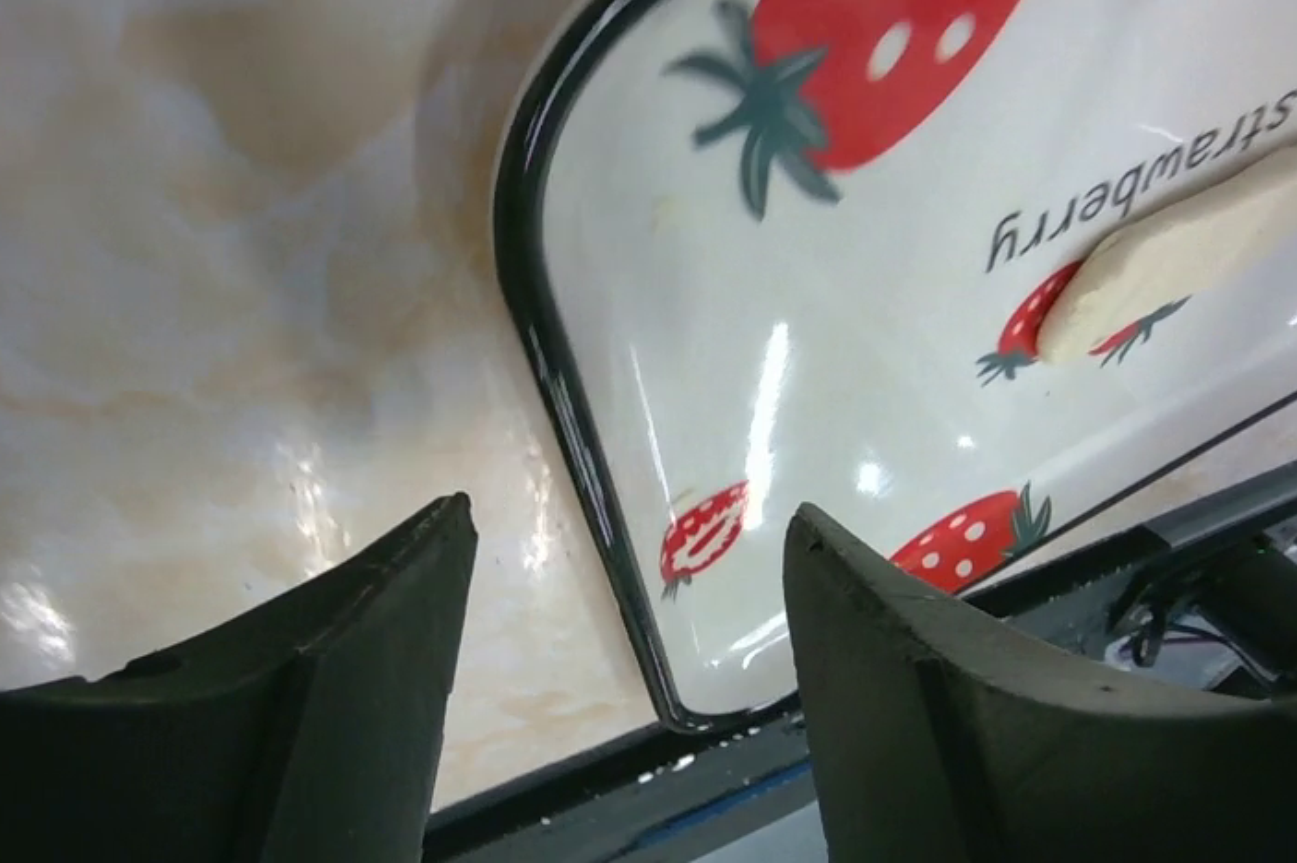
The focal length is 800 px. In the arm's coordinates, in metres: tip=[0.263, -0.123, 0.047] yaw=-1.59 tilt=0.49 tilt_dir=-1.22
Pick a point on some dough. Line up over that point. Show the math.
Dough: at (1201, 240)
Where the gripper would land: (544, 408)
Error right in the image ~ 0.217 m
Error up in the image ~ -0.004 m
Image right, in the arm's axes = (cos(yaw), sin(yaw)) = (cos(-1.59), sin(-1.59)) = (-0.019, -1.000)
Image up, in the arm's axes = (-sin(yaw), cos(yaw)) = (1.000, -0.019)
Move = error right * image right + error up * image up = 0.217 * (-0.019, -1.000) + (-0.004) * (1.000, -0.019) = (-0.008, -0.217) m
New position = tip + move = (0.263, -0.123) + (-0.008, -0.217) = (0.255, -0.340) m
Length of the move = sqrt((-0.008)**2 + (-0.217)**2) = 0.217 m
Already lined up (within 0.02 m)? 0.217 >= 0.02, so no
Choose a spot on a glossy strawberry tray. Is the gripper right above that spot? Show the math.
Glossy strawberry tray: at (827, 163)
Where the gripper would land: (544, 408)
Error right in the image ~ 0.065 m
Error up in the image ~ 0.044 m
Image right, in the arm's axes = (cos(yaw), sin(yaw)) = (cos(-1.59), sin(-1.59)) = (-0.019, -1.000)
Image up, in the arm's axes = (-sin(yaw), cos(yaw)) = (1.000, -0.019)
Move = error right * image right + error up * image up = 0.065 * (-0.019, -1.000) + 0.044 * (1.000, -0.019) = (0.043, -0.066) m
New position = tip + move = (0.263, -0.123) + (0.043, -0.066) = (0.306, -0.189) m
Length of the move = sqrt(0.043**2 + (-0.066)**2) = 0.079 m
Lined up (within 0.02 m)? 0.079 >= 0.02, so no
